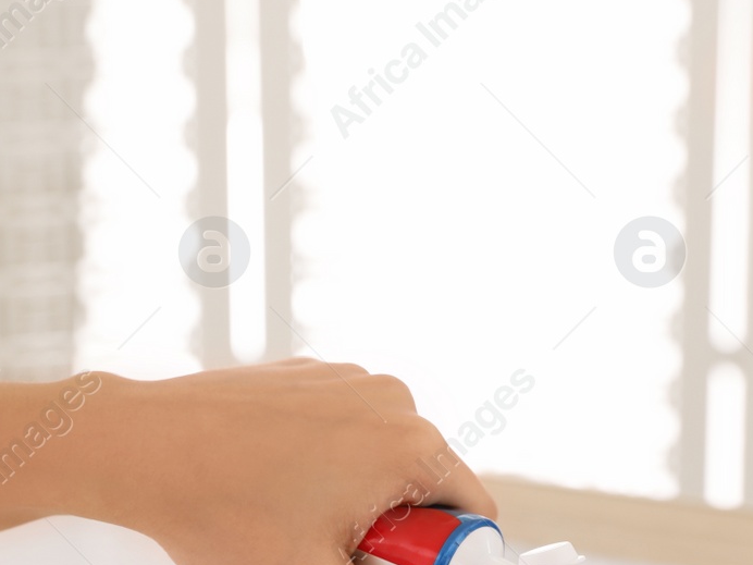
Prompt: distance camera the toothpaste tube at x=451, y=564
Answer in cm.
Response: Maybe 54.7 centimeters.

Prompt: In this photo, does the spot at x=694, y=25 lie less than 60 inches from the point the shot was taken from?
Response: Yes.

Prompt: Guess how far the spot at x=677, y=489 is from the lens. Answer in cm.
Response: Roughly 78.3 centimeters.

